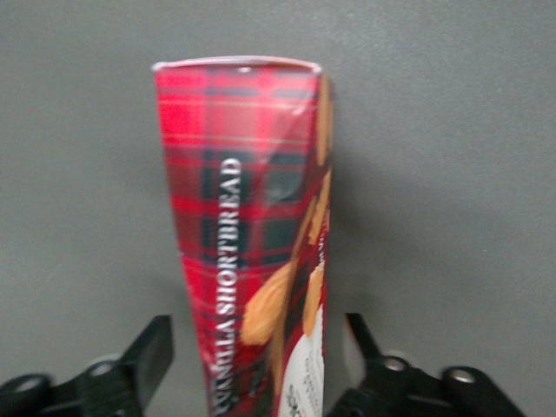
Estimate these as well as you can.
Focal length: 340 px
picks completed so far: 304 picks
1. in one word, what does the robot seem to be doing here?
grasping
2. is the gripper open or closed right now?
it's open
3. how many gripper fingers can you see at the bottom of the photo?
two of them
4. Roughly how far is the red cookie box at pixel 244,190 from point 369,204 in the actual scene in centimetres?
11.6 centimeters
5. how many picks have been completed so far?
304 picks
